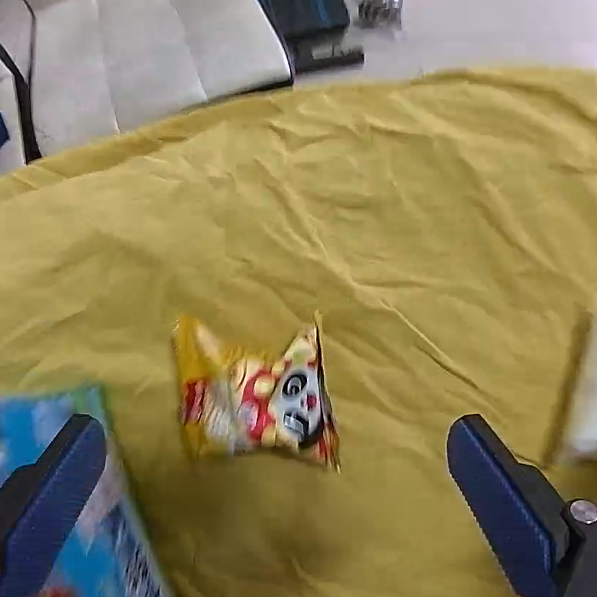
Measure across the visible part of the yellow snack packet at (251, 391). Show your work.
Actual size ≈ 7.9 cm
Endpoints: (178, 387), (329, 397)
Apparent size = sqrt((329 - 178)^2 + (397 - 387)^2) = 151 px
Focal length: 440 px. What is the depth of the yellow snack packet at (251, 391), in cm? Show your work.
Distance from the camera = focal length * actual size / apparent size = 440 * 7.9 / 151 = 23.0 cm
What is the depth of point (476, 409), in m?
0.22
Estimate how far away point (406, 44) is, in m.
1.07
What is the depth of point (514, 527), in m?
0.07
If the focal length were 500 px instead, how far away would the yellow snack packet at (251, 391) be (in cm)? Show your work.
Distance from the camera = focal length * actual size / apparent size = 500 * 7.9 / 151 = 26.2 cm
